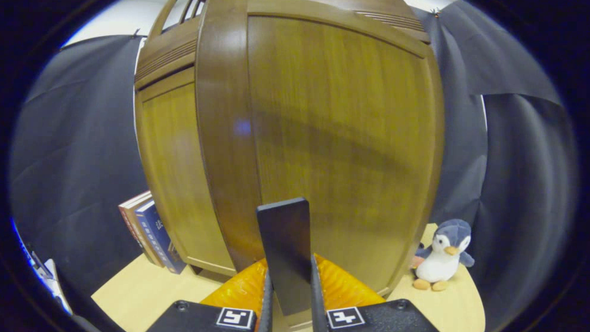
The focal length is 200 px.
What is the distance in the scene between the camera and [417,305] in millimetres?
286

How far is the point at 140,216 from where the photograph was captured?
0.377m

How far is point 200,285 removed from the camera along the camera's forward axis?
42.4 centimetres

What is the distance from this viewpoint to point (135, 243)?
0.647m

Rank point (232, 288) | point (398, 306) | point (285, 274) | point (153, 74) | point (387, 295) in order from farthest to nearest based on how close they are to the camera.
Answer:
1. point (387, 295)
2. point (153, 74)
3. point (285, 274)
4. point (232, 288)
5. point (398, 306)

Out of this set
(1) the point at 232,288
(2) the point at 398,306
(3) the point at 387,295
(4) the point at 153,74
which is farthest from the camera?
(3) the point at 387,295

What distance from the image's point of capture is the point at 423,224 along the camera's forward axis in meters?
0.242

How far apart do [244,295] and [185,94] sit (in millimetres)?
335

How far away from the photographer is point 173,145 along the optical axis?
0.304m

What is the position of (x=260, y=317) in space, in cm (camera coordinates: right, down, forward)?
(-1.5, 7.7, 5.9)

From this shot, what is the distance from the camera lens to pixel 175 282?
0.419 meters

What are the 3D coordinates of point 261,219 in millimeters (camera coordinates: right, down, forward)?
(-18, 33, 100)

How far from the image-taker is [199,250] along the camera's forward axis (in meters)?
0.387

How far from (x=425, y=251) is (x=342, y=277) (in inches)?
18.36

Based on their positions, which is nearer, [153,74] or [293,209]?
[293,209]

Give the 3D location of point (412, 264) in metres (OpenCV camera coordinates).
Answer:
(0.339, 0.306, 0.397)

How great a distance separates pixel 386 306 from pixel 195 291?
0.594 m

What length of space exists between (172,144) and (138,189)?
0.697m

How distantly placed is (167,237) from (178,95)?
0.463m

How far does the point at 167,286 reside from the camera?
38.9cm

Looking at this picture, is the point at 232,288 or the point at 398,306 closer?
the point at 398,306

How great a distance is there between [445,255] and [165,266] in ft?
2.903

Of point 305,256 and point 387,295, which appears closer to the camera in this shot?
point 305,256
